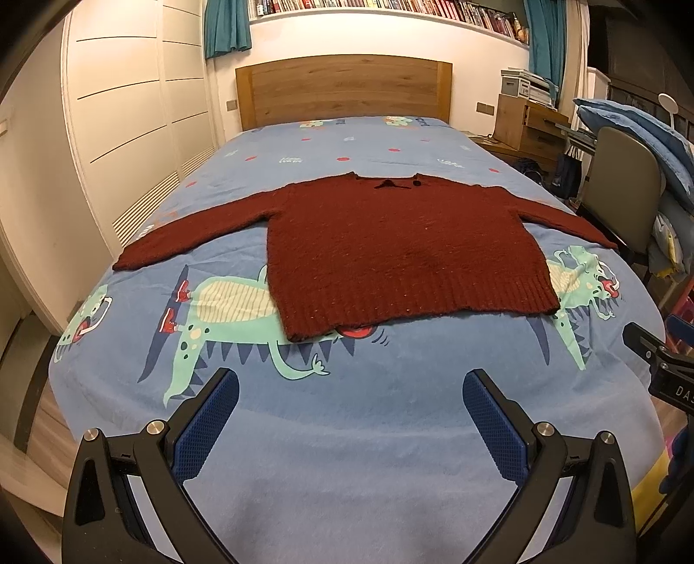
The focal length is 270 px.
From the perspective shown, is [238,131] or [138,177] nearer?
[138,177]

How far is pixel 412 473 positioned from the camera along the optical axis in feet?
0.635

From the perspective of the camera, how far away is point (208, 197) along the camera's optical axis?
63.9 centimetres

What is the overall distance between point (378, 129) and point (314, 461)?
1.385 m

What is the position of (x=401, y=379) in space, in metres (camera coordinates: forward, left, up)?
(0.263, -0.054, -0.093)

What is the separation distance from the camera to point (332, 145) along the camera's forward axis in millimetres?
948

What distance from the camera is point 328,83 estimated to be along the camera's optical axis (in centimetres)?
142.4

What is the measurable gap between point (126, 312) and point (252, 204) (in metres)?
0.344

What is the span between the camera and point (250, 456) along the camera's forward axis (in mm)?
208

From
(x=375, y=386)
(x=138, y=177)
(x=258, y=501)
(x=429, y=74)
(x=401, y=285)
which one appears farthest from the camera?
(x=429, y=74)

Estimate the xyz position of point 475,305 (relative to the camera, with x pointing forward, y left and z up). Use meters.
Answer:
(0.310, -0.160, -0.019)

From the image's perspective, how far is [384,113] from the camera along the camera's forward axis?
1.585 m

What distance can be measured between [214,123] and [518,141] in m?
2.226

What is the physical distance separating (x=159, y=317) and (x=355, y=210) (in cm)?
39.1

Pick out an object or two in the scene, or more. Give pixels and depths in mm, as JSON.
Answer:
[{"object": "wooden headboard", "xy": [343, 89], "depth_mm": 1456}, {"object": "sweater", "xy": [391, 252], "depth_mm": 385}, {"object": "bed", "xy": [347, 456], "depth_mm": 211}]

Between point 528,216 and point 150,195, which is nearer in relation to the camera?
point 528,216

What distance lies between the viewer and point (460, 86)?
1419mm

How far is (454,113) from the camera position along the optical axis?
1583mm
